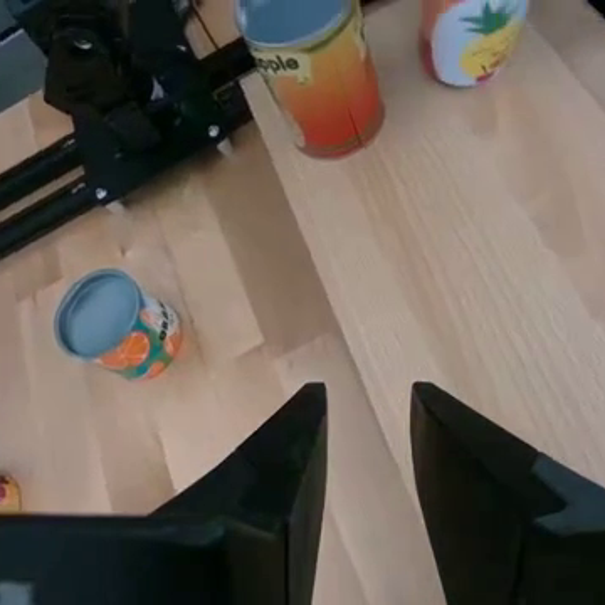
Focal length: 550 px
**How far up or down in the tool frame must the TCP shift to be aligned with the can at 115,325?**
0.076 m down

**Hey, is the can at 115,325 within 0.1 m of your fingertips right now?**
nope

